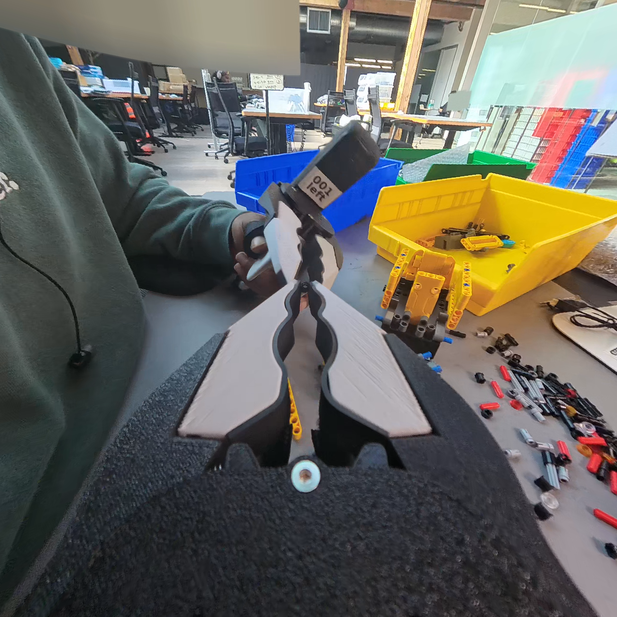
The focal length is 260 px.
i need the depth for the grey table near x=187, y=320
(in millimetres)
293 millimetres
distance from camera to the yellow bin near x=434, y=200 (millimetres)?
447 millimetres
Estimate depth: the spot at x=211, y=172. (in millimetres)
3520 millimetres
Depth order question: does the spot at x=25, y=364 come after the spot at x=348, y=99 going away from the camera? (Y/N)
N
How far away does the spot at x=139, y=184 sit from the point where this was shot (millimetres)?
323 millimetres
Let me know whether the spot at x=576, y=115 is farther from the camera than 2400 millimetres. (Y/N)
Y
Depth reading at the spot at x=66, y=439 (millimetres)?
187 millimetres
